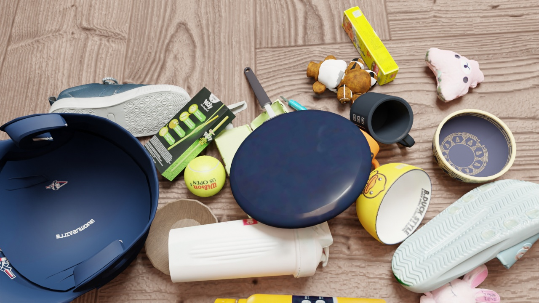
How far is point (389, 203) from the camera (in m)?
0.529
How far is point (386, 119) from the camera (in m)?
0.571
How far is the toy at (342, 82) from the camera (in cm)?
65.8
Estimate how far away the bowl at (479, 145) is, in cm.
59.4
